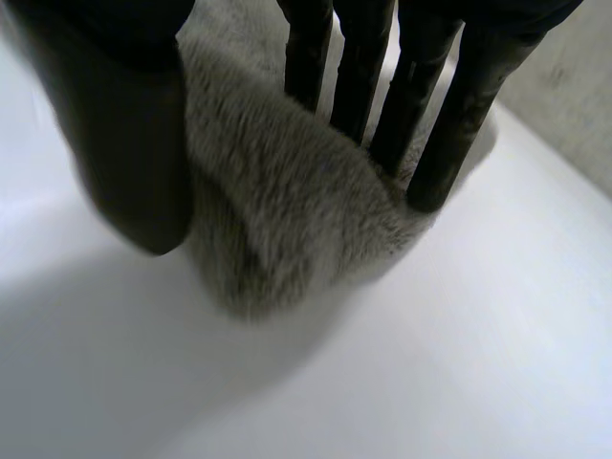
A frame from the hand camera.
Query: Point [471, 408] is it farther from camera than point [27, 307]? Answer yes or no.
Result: yes
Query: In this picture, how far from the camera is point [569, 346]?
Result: 0.331 m
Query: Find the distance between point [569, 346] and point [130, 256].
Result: 0.370 m
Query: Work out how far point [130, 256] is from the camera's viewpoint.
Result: 0.247 m
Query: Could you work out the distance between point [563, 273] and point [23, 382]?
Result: 0.451 m
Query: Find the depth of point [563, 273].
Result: 0.379 m
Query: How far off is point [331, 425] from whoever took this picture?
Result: 0.231 m
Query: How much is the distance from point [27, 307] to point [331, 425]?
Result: 0.191 m
